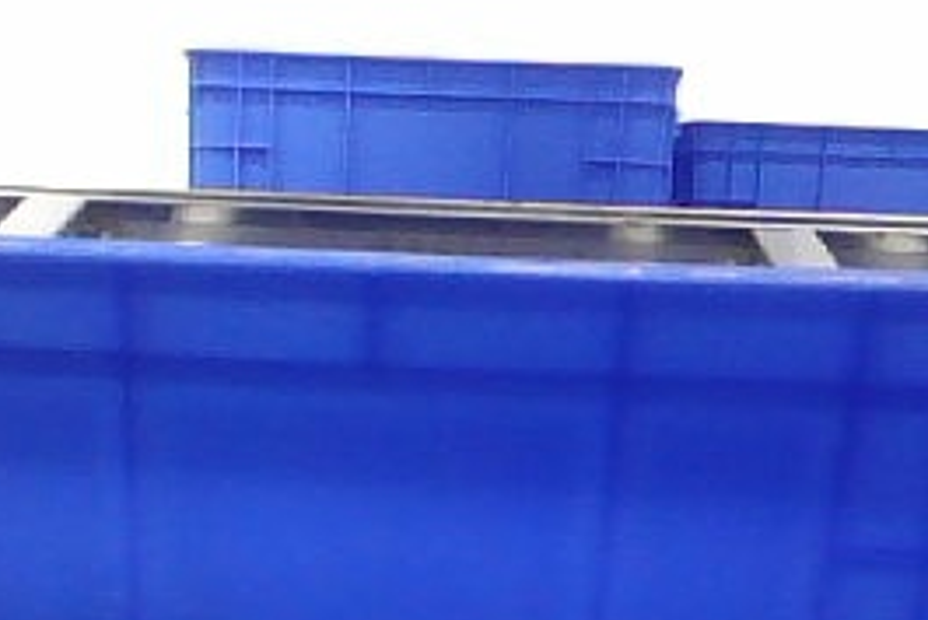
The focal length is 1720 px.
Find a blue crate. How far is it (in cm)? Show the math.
Location: (281, 124)
Edges: (195, 118), (671, 136)
Apparent size = sqrt((671 - 195)^2 + (136 - 118)^2) = 476 px
True size: about 41.3 cm
Distance from the camera = focal length * true size / apparent size = 1720 * 41.3 / 476 = 149.2 cm
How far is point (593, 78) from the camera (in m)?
1.483
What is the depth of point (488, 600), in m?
0.512
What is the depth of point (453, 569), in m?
0.508
